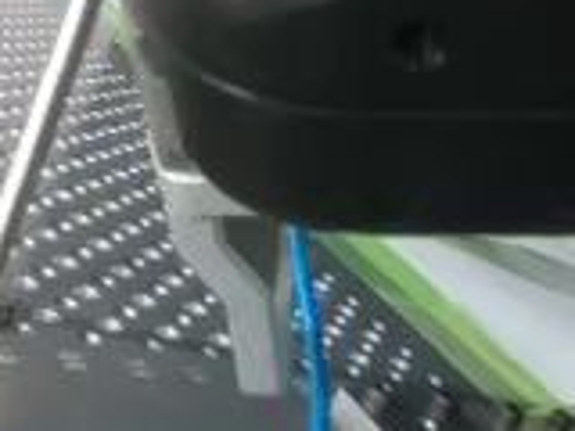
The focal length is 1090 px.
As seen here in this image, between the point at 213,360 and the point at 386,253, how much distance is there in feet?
0.689

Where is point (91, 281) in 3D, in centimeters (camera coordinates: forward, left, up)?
(35.8, 6.2, -2.2)

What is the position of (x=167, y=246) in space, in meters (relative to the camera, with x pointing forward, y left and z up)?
(0.421, 0.045, -0.012)

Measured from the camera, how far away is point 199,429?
0.294 m

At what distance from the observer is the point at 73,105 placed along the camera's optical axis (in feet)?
1.792

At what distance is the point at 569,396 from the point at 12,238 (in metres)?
0.252

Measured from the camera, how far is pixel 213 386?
324mm

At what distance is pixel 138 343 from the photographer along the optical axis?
329 mm

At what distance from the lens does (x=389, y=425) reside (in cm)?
33.5

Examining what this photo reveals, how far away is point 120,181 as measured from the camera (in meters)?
0.468

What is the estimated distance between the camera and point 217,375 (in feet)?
1.088

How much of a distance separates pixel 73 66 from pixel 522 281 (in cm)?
38.6

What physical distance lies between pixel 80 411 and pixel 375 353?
14.7cm

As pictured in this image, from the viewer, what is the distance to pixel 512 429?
0.386 m

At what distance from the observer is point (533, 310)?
0.559 m

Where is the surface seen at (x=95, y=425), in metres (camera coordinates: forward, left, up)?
(0.275, 0.048, -0.052)

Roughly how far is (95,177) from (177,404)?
0.175 metres

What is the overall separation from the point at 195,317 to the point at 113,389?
7.1cm
